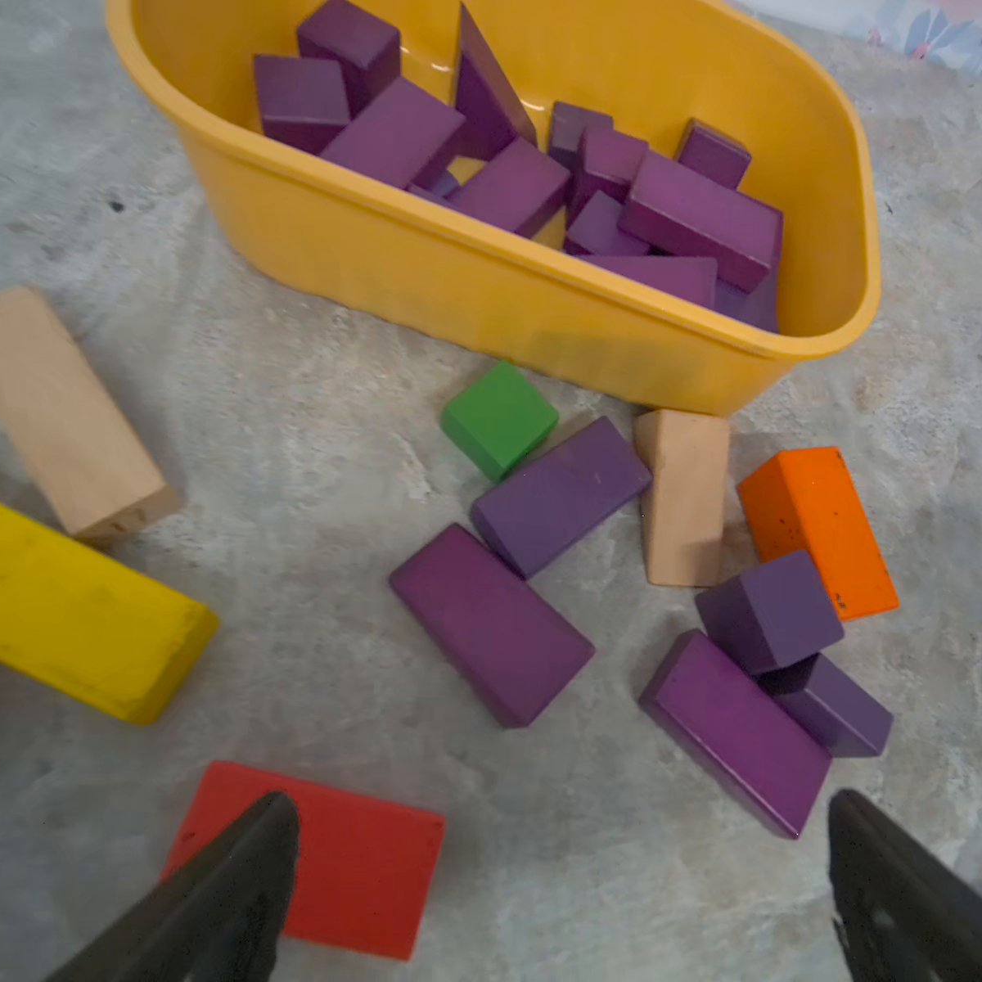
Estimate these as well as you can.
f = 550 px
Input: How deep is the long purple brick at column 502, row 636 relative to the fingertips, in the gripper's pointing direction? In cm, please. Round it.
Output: 6 centimeters.
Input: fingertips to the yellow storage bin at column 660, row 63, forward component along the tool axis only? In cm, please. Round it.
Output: 24 centimeters.
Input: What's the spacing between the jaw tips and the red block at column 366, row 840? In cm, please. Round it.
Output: 7 centimeters.
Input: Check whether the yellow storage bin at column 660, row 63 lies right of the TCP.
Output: Yes.
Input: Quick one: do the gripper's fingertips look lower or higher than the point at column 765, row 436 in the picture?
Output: Lower.
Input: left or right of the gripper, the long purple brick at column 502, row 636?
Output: Left.
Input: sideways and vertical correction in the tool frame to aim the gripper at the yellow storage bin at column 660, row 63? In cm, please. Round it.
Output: Right 4 centimeters, up 14 centimeters.
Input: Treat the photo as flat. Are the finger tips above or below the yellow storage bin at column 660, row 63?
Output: Below.
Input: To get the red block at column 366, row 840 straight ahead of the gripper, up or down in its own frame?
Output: Down.
